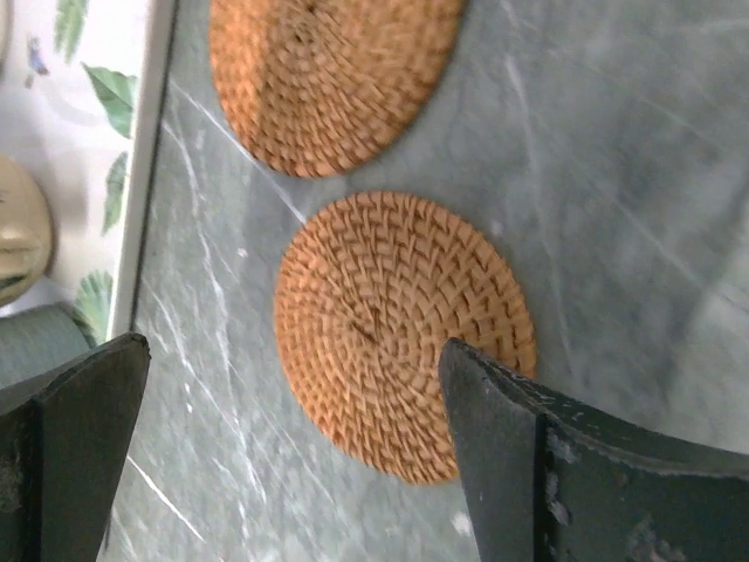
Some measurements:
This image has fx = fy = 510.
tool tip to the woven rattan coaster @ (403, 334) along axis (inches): 0.4
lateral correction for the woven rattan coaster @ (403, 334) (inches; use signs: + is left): -1.4
